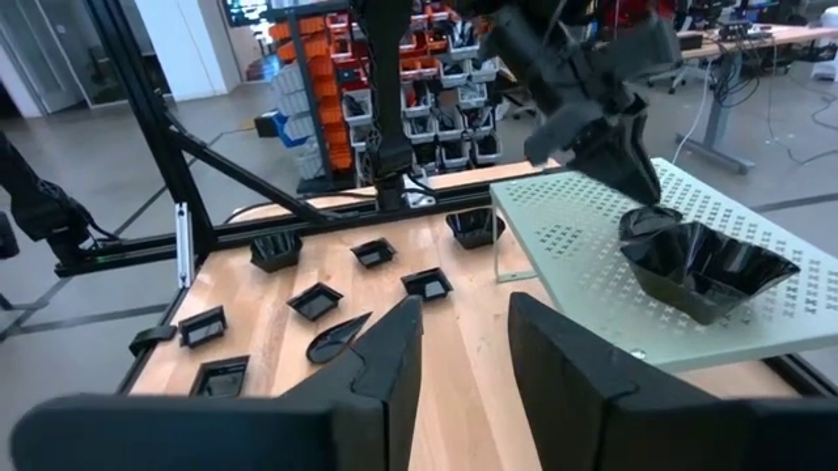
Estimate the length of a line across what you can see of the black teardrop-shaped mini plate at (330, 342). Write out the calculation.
Real span ≈ 7.7 cm
Edge pixels: (310, 361), (354, 318)
Span in the image = √((354 − 310)² + (361 − 318)²) = 62 px
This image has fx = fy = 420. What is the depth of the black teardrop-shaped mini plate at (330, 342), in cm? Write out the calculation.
Distance from the camera = focal length × real span / span in the image = 420 × 7.7 / 62 = 52.2 cm
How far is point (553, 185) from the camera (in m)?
0.523
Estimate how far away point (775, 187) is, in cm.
230.5
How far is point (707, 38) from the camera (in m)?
2.242
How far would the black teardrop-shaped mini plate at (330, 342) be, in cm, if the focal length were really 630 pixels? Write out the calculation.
Distance from the camera = focal length × real span / span in the image = 630 × 7.7 / 62 = 78.2 cm
